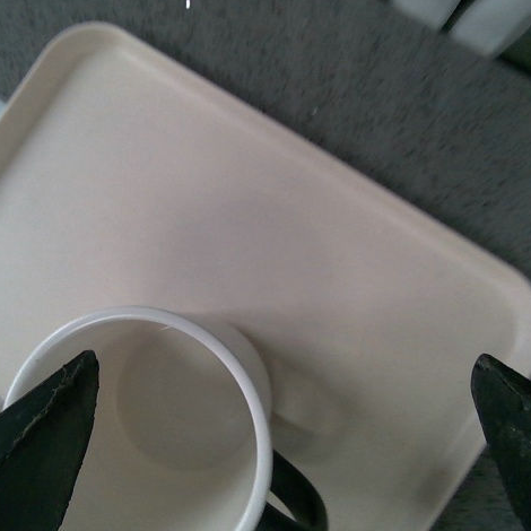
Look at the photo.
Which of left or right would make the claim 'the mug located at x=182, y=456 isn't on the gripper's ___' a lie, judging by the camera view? Left
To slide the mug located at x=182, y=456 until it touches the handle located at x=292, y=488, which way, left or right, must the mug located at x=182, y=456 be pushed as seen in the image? Right
